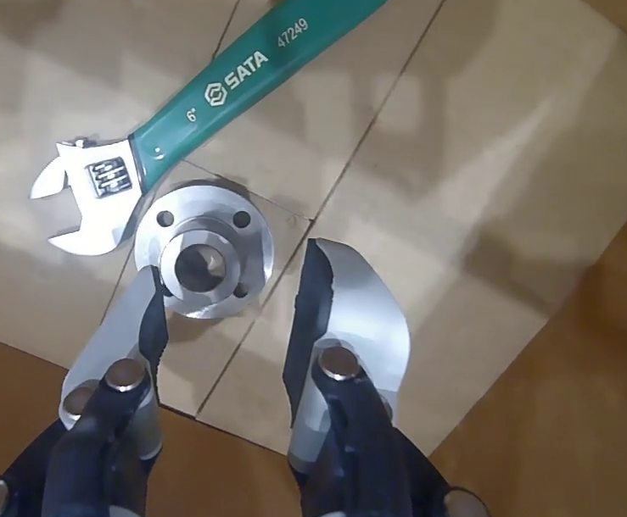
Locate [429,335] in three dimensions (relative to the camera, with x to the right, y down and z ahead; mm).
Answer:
(50, 36, 193)

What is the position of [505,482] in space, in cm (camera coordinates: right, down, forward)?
(7.8, 9.3, 17.4)

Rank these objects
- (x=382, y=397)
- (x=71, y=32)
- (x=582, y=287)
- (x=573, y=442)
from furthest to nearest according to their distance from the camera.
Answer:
(x=582, y=287)
(x=573, y=442)
(x=71, y=32)
(x=382, y=397)

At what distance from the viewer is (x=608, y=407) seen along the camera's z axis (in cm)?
15.9

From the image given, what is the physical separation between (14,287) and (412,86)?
7.11 inches

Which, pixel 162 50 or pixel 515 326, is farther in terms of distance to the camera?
pixel 515 326

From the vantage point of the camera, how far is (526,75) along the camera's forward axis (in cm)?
16.6

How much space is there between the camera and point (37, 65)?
13.3 cm

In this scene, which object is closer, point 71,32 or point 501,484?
point 71,32

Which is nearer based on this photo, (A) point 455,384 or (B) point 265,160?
(B) point 265,160

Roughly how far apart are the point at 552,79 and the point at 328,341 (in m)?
0.141

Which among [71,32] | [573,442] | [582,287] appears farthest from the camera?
[582,287]

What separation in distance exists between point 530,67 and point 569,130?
3.0 centimetres

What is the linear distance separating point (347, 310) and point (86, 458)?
0.217 feet

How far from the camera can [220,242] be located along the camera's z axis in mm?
149

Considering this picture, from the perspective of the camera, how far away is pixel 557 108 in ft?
0.565

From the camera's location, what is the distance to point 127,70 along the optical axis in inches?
5.51

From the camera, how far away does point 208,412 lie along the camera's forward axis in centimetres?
19.0

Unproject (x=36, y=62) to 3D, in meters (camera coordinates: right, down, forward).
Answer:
(-0.100, -0.072, 0.132)

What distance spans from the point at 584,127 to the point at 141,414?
0.625ft

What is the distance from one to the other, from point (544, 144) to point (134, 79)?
16.0 centimetres

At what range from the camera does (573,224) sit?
0.616 ft

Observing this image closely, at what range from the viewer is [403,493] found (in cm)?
6.9
